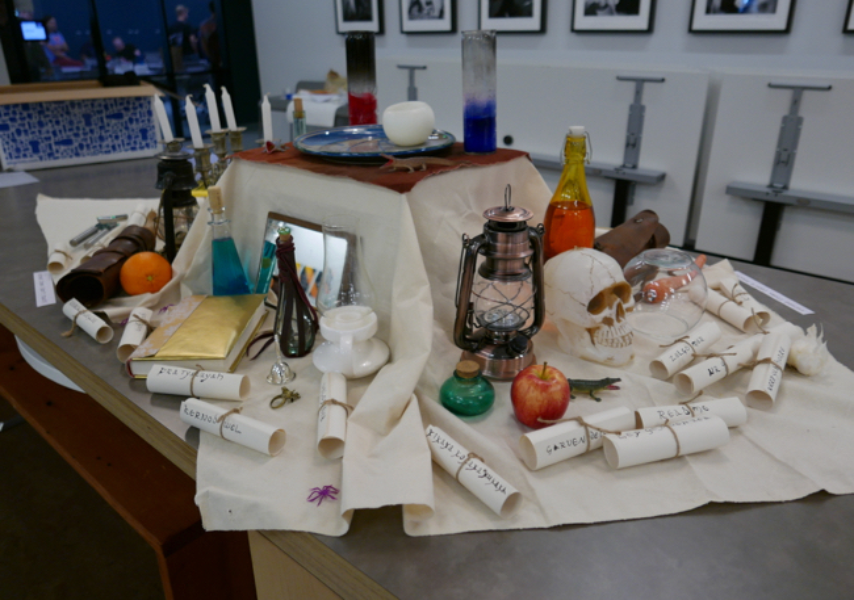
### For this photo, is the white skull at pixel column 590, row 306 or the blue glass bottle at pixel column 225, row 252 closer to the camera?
Looks like the white skull.

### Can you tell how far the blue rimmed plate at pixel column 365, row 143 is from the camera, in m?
About 1.34m from the camera.

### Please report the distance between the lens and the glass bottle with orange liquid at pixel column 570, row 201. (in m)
Approximately 1.27m.

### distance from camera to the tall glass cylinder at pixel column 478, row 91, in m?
1.27m or so.

